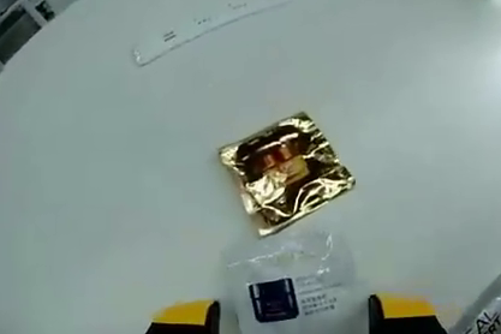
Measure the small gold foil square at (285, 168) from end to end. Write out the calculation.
Real size ≈ 6.2 cm
Edge pixels: (241, 194), (329, 145)
Size in pixels = sqrt((329 - 241)^2 + (194 - 145)^2) = 101 px
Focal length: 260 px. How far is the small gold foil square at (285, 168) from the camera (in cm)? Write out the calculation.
Depth = focal length * real size / size in pixels = 260 * 6.2 / 101 = 16.0 cm
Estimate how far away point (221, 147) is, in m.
0.160
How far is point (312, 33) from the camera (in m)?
0.208
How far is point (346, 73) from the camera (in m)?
0.184
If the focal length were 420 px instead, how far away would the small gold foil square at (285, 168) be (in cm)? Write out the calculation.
Depth = focal length * real size / size in pixels = 420 * 6.2 / 101 = 25.8 cm
